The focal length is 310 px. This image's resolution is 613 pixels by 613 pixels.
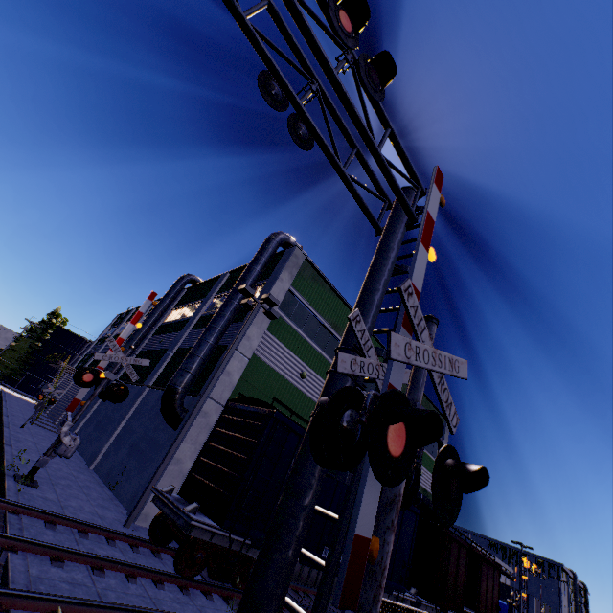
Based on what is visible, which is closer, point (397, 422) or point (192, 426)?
point (397, 422)

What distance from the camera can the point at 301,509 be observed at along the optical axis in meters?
3.53

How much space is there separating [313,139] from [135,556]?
1144 cm

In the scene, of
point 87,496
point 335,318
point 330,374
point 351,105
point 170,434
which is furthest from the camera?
point 335,318

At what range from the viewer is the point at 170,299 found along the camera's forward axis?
2727 cm

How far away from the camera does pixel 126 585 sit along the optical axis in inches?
261

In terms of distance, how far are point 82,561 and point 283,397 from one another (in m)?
10.8

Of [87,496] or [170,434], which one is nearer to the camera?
[87,496]

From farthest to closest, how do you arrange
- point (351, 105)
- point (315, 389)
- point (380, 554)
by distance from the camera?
1. point (315, 389)
2. point (351, 105)
3. point (380, 554)

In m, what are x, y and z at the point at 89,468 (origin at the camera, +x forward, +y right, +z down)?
(16.61, -11.76, 8.80)

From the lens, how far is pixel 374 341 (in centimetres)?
2369

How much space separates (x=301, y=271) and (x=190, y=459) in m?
11.5

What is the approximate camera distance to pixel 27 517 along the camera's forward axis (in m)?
7.52

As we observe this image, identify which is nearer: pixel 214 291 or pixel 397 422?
pixel 397 422

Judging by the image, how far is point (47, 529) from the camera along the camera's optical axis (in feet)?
24.4

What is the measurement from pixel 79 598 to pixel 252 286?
1350 centimetres

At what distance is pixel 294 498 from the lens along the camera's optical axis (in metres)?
3.57

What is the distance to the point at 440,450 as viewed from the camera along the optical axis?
3.12 metres

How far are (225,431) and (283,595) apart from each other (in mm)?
8315

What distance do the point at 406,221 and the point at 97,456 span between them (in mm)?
20102

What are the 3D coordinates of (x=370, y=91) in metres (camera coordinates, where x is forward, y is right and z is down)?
(4.64, 0.96, -3.25)

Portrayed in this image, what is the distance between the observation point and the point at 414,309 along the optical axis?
3.34m

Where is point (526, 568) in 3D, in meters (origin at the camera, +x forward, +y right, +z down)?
(40.62, 29.14, 34.72)
